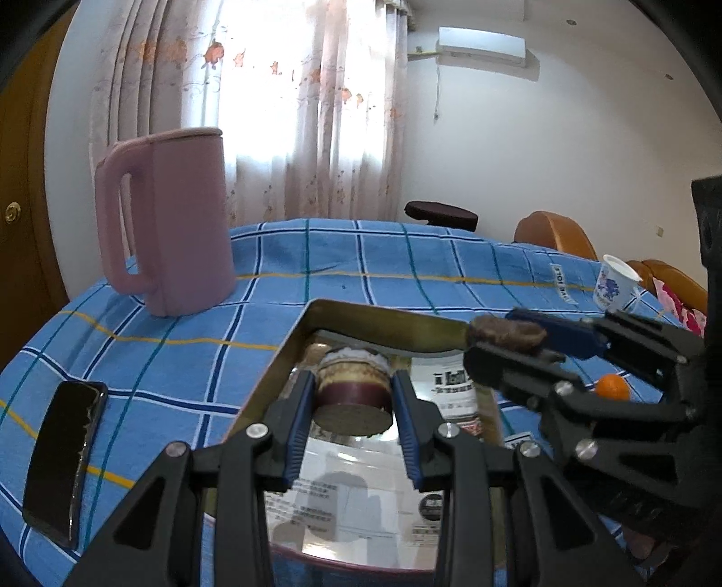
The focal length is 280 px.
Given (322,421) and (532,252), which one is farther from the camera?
(532,252)

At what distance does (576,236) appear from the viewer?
3.636 ft

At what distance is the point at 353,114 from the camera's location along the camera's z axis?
1.49 meters

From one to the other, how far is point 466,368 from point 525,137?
2.69m

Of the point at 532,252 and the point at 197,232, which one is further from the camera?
the point at 532,252

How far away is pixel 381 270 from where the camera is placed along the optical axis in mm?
398

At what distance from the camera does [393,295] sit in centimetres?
35.7

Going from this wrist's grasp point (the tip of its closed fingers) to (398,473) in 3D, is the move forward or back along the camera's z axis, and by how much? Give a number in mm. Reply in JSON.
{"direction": "forward", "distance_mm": 22}

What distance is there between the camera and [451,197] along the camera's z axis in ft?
7.60

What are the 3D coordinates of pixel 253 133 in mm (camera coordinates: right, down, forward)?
(-421, -744, 945)

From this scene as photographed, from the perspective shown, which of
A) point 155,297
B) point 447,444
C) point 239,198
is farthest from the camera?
point 239,198

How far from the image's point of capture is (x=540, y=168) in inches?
71.12

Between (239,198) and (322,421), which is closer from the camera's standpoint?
(322,421)

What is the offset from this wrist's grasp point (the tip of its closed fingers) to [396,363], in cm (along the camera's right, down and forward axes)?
(4.0, 1.4, 11.4)

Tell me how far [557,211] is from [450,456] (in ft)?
9.04

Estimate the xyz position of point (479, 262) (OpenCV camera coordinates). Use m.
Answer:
(0.209, -0.076, 0.417)

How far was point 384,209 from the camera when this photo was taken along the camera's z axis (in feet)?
7.41

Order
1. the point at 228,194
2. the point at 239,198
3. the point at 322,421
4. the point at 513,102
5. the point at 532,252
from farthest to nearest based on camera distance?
1. the point at 513,102
2. the point at 239,198
3. the point at 228,194
4. the point at 532,252
5. the point at 322,421

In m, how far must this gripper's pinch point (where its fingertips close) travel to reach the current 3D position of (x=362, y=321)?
0.12

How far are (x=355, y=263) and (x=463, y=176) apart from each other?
2.35 meters

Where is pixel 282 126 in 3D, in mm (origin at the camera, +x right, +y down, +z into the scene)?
(-330, -853, 1059)

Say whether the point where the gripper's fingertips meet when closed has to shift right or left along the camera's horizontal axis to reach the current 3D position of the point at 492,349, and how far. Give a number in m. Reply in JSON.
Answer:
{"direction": "right", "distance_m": 0.058}

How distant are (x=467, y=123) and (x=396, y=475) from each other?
8.904 feet

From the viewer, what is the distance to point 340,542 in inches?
4.35

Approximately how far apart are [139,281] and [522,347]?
33.5 centimetres

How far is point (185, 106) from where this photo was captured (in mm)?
606

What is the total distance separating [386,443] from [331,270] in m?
0.27
